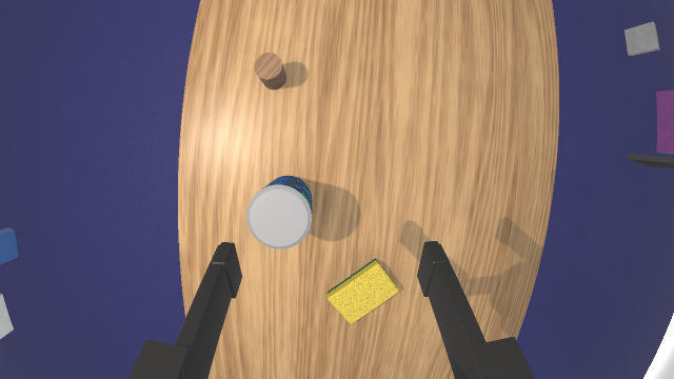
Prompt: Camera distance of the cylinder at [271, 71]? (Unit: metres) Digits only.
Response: 0.328

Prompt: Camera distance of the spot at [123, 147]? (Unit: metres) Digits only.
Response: 1.143

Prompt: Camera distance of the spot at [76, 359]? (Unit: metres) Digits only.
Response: 1.252

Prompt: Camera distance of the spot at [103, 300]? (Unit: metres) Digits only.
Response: 1.222

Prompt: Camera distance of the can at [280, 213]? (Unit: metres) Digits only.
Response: 0.290

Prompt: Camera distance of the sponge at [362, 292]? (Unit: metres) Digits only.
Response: 0.412

